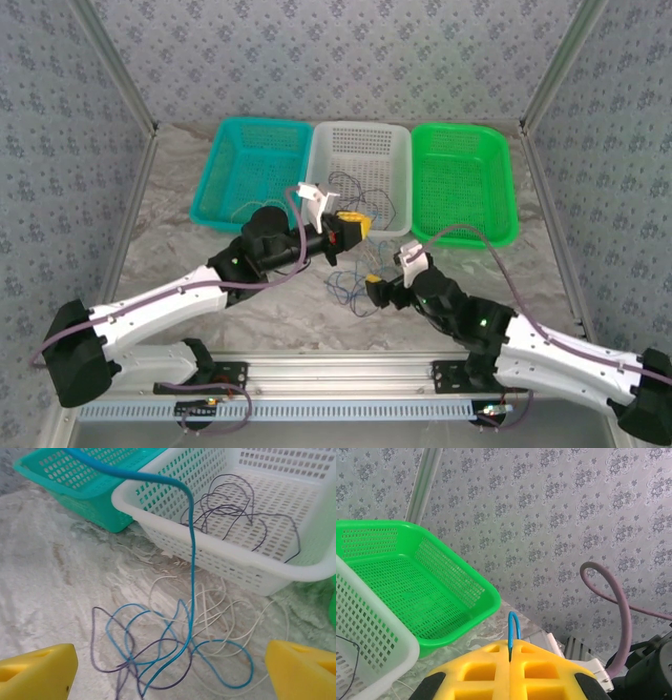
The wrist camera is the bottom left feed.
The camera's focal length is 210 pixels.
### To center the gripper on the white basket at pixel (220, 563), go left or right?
right

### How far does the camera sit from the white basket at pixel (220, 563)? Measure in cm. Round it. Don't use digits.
twenty-four centimetres

